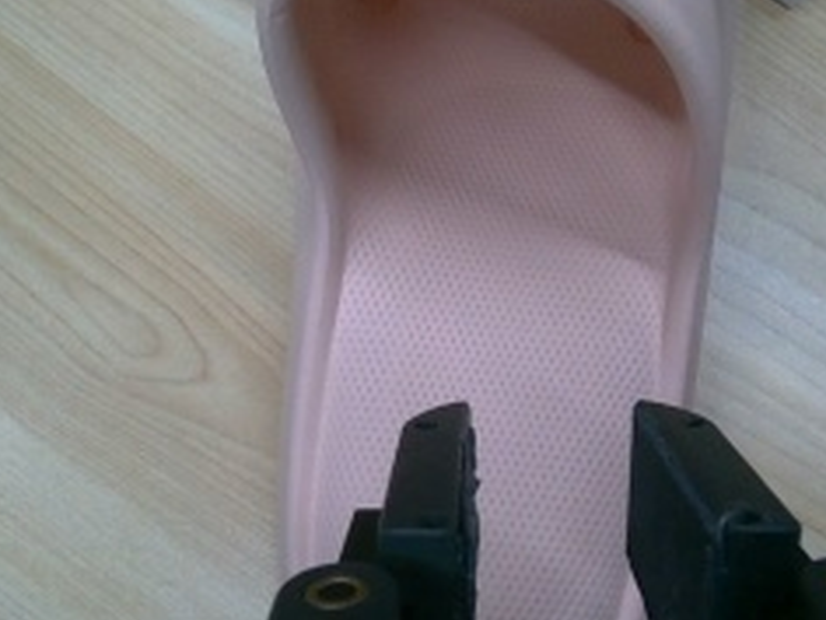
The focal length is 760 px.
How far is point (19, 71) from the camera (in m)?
0.20
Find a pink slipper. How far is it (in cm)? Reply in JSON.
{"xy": [509, 113], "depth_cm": 16.9}
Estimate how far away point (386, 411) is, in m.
0.16
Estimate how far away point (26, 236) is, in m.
0.19
